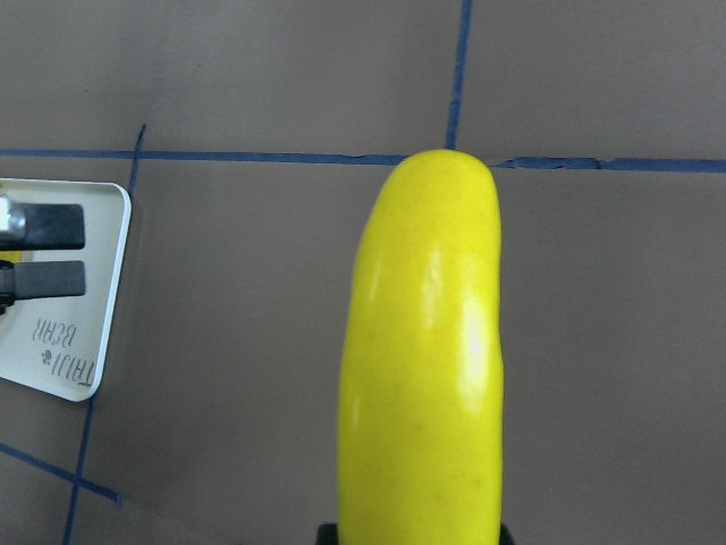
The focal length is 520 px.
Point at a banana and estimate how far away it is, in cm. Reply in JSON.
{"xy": [422, 371], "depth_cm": 12.1}
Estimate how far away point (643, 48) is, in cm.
42.3
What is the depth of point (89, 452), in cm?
62.3
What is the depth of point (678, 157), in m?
0.40
